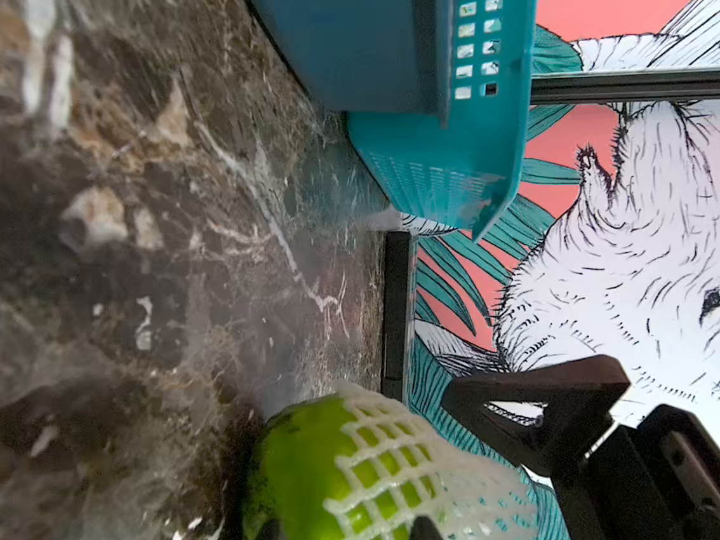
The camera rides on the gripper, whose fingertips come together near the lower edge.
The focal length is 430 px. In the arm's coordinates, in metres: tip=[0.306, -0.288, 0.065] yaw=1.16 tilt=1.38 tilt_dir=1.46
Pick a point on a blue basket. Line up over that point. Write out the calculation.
Blue basket: pixel (446, 171)
Spot straight below the gripper: (144, 508)
Gap right in the picture ≈ 0.201 m
Gap up in the picture ≈ 0.092 m
Picture right, in the arm's axes = (cos(yaw), sin(yaw)) = (cos(1.16), sin(1.16)) = (0.399, 0.917)
Picture up, in the arm's axes = (-sin(yaw), cos(yaw)) = (-0.917, 0.399)
Move = gap right × picture right + gap up × picture up = 0.201 × (0.399, 0.917) + 0.092 × (-0.917, 0.399) = (-0.004, 0.221) m
New position = tip + move = (0.306, -0.288) + (-0.004, 0.221) = (0.302, -0.067) m
Distance to move = √((-0.004)² + 0.221²) = 0.221 m
Lined up already (within 0.02 m)? 0.221 ≥ 0.02, so no
